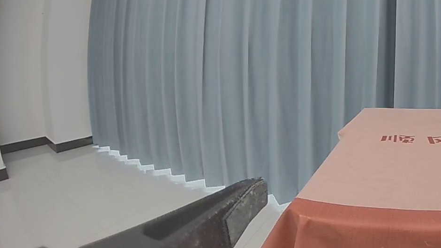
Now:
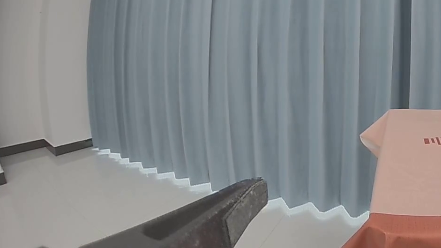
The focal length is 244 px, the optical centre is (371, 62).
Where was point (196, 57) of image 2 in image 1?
[191, 57]
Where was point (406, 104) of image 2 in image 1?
[391, 103]
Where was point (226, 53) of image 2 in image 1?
[219, 53]
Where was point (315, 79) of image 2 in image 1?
[303, 78]
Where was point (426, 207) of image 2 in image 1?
[350, 198]
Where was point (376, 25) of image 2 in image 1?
[362, 25]
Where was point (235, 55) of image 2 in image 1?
[228, 55]
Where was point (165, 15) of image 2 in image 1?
[162, 16]
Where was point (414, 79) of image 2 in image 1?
[399, 79]
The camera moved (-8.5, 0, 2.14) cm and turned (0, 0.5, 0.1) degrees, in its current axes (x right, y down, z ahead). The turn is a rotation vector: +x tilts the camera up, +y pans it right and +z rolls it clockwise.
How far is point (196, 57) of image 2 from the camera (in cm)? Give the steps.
Same point in image 1: (191, 57)
Lens distortion: too large to triangulate
Depth ≈ 137.9 cm
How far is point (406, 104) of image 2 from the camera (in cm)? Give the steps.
Same point in image 1: (391, 103)
Lens distortion: small
Without the rotation = (391, 103) rotated by (0, -0.5, -0.1) degrees = (389, 103)
Parallax in x = 389 − 406 = -17 px
Pixels from centre = 389 − 371 = 18 px
Depth = (focal length × move right − pixels from centre × move ahead) ÷ parallax = (244 × (-8.5) − 18 × 2.14) ÷ (-17) = (-2074 − 38.52) ÷ (-17) = -2112.52 ÷ (-17) = 124.3 cm
